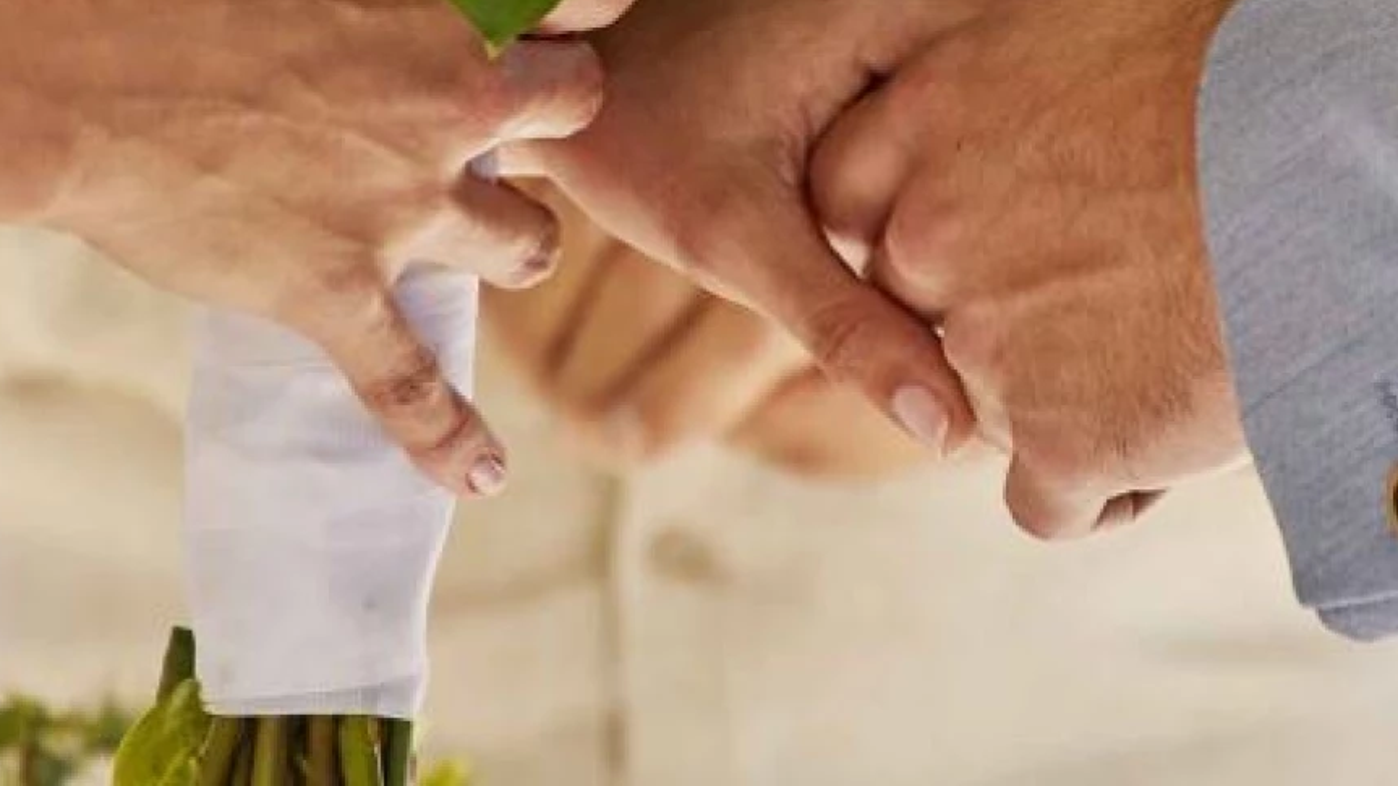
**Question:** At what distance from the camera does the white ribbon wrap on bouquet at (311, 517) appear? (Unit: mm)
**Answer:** about 1260mm

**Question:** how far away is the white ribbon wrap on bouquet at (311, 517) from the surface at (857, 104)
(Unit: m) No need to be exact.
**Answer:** about 0.18m

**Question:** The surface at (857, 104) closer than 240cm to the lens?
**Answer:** yes

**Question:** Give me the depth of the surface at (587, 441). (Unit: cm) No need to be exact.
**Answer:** about 174cm

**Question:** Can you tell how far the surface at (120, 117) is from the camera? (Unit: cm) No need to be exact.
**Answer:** about 120cm

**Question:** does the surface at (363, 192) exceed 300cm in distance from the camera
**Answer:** no

